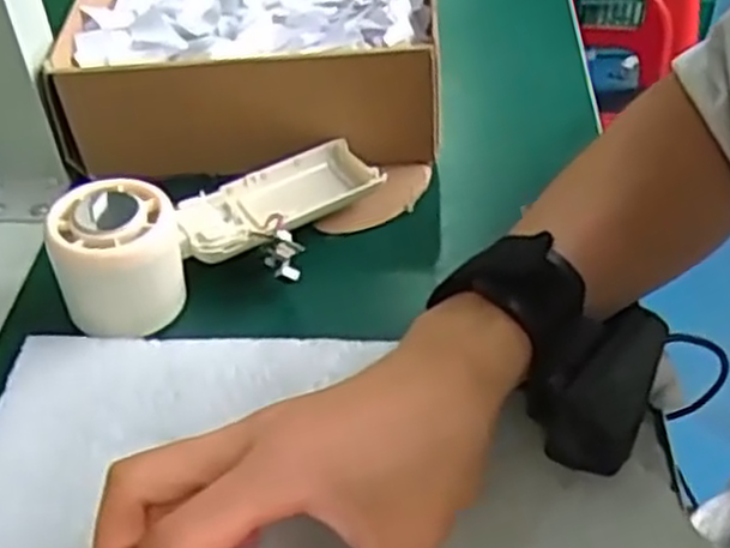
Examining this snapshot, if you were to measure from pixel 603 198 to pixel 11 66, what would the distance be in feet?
1.03

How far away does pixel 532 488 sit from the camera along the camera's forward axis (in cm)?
34.1

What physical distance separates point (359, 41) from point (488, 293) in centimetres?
21.5

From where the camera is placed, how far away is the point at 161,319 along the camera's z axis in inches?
16.62

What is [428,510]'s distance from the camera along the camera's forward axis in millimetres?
291

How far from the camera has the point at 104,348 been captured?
398 mm

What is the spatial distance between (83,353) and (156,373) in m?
0.04

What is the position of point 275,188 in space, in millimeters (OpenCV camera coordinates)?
(-47, -44, 471)

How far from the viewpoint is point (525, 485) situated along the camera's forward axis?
0.34 m

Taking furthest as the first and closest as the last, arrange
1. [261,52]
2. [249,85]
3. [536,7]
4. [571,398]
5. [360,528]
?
[536,7] > [261,52] > [249,85] > [571,398] > [360,528]

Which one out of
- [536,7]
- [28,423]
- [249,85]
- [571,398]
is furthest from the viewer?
[536,7]

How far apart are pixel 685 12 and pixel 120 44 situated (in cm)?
118.5

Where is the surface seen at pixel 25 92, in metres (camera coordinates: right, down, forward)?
(-0.183, -0.097, 0.486)

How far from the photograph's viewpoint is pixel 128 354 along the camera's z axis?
0.40 m

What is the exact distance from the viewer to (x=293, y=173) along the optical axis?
0.47 meters

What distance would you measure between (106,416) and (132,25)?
0.802 feet

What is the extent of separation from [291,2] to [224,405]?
254 millimetres

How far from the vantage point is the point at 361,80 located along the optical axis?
0.46m

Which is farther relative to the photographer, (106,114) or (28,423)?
(106,114)

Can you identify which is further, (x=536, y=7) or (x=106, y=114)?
(x=536, y=7)

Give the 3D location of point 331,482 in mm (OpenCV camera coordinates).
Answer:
(-10, 64, 277)

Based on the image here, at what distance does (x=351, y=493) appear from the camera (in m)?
0.28

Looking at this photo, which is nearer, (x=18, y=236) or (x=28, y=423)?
(x=28, y=423)
